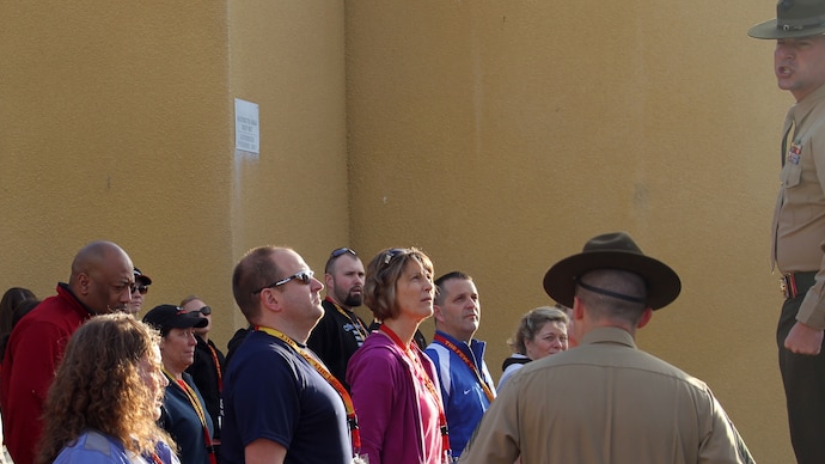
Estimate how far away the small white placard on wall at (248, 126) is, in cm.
865.6
